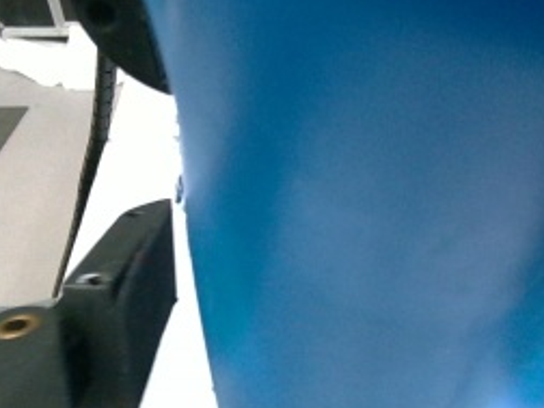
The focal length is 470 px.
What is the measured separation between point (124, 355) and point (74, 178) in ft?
4.463

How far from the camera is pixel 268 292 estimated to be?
0.064 meters

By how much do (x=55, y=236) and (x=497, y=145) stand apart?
1240 millimetres

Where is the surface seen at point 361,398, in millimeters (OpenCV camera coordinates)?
(13, 29, 70)

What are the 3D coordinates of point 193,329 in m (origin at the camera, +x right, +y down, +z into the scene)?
(-0.034, 0.054, 0.202)

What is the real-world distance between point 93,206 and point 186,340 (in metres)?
0.104

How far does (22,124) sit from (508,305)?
1.707m

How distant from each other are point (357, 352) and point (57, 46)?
1885 mm

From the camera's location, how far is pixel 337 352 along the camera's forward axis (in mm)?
66

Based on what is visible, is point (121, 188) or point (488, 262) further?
point (121, 188)

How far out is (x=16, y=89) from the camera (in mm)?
1677

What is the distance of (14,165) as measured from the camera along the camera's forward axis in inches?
53.53

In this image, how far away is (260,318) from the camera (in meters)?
0.068

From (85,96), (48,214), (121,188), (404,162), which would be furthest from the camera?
(85,96)

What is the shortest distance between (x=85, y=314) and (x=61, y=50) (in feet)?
6.045

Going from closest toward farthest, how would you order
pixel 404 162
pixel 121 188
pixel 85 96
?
pixel 404 162 < pixel 121 188 < pixel 85 96

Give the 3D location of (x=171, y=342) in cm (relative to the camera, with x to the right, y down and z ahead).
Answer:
(-4.2, 5.8, 19.6)

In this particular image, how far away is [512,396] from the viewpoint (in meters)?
0.070

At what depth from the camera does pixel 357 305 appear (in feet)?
0.198

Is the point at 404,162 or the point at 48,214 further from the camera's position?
the point at 48,214

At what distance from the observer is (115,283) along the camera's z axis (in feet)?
0.237

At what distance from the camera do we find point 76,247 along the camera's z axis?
0.773ft

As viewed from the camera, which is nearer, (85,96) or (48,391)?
(48,391)
